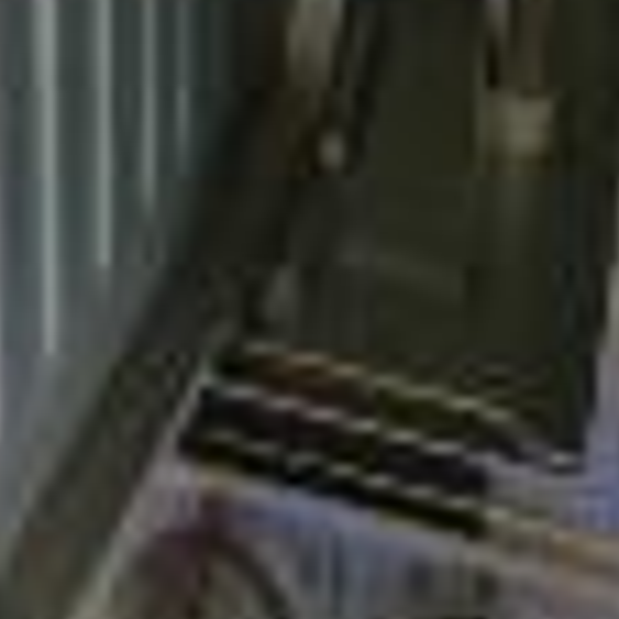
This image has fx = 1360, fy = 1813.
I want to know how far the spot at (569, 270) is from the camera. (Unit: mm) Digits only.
340

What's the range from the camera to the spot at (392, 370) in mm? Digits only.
309

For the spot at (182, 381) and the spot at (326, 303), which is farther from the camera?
spot at (326, 303)

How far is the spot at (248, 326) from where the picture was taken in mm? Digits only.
310

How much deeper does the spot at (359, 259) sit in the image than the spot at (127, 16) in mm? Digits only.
90

